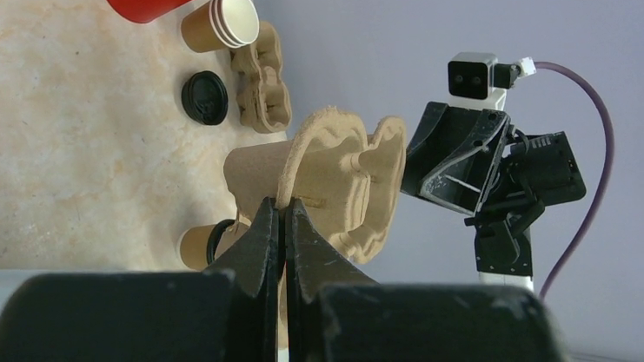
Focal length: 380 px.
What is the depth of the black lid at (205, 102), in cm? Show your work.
Real size: about 9.0 cm
Endpoints: (200, 72), (209, 125)
Size in the image = sqrt((209 - 200)^2 + (125 - 72)^2) = 54 px
Depth = focal length * real size / size in the image = 380 * 9.0 / 54 = 63.3 cm
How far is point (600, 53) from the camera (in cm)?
60.8
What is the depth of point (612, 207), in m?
0.66
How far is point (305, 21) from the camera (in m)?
0.86
